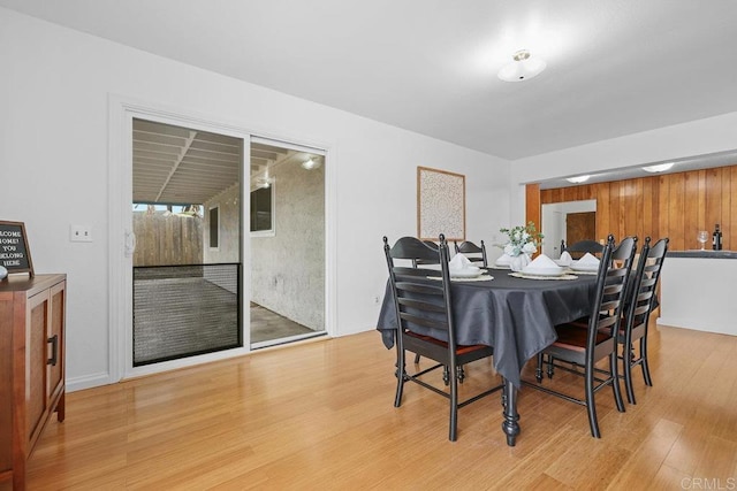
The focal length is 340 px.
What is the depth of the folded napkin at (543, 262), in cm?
214.7
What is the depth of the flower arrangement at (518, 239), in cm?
245.3
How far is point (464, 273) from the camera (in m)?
2.02
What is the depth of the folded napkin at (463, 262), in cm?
207.0
